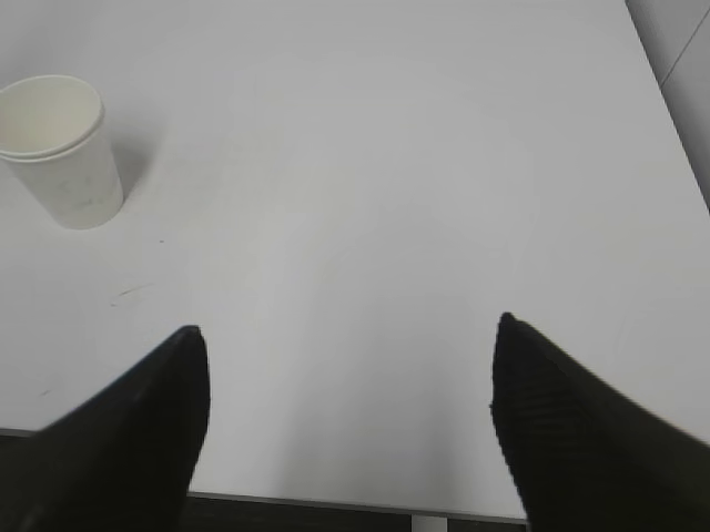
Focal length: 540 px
Question: Compared with pixel (x=312, y=165), is pixel (x=528, y=309) closer to the camera? True or false?
Answer: true

Question: Find the depth of pixel (x=215, y=93).
Answer: 0.502 m

Question: Can you tell how far pixel (x=411, y=153) is from the camera?
Answer: 0.481 m

Question: camera to pixel (x=551, y=362) distance pls
Answer: 0.095 m

Question: Tell me which of pixel (x=314, y=57) and pixel (x=58, y=437) sits nearer to the lens.
Answer: pixel (x=58, y=437)

